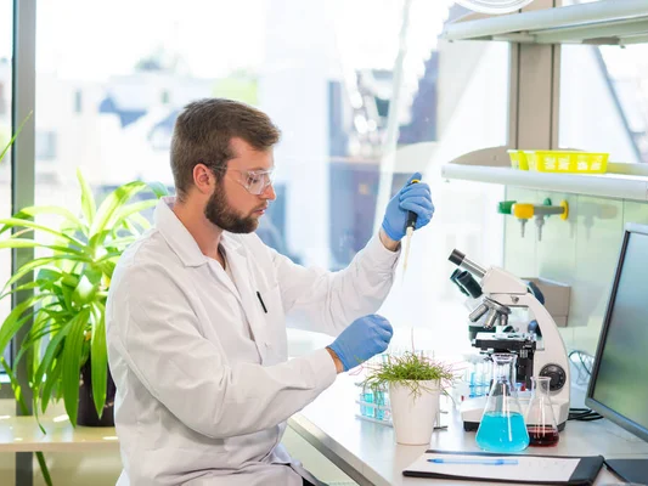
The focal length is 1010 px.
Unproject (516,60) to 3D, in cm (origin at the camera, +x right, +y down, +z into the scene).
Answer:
(61, -58, 317)

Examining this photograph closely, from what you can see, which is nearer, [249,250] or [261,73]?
[249,250]

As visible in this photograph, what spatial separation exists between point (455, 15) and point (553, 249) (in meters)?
1.01

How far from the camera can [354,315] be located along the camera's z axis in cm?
252

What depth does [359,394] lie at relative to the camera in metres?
2.43

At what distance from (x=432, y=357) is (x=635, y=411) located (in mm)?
479

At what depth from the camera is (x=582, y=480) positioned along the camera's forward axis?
5.90 ft

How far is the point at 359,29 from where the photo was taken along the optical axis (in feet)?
11.4

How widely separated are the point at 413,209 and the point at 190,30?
1360 millimetres

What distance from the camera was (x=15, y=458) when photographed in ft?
10.7

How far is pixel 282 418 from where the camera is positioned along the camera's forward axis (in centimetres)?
202

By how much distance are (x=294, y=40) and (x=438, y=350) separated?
1176 millimetres

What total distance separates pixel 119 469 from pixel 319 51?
1.55 metres

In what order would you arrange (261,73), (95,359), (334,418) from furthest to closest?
1. (261,73)
2. (95,359)
3. (334,418)

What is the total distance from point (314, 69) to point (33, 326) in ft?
4.13

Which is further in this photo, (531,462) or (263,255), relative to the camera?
(263,255)

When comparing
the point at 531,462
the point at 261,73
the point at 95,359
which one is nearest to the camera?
the point at 531,462

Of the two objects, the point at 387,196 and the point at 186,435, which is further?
the point at 387,196

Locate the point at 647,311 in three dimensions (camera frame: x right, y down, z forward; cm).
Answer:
(62, 13, 192)

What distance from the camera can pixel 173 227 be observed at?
2.19 m

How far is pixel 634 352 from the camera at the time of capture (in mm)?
1948

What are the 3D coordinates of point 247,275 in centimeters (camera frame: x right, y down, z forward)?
(-18, 8, 237)

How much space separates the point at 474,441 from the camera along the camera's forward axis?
2.10m
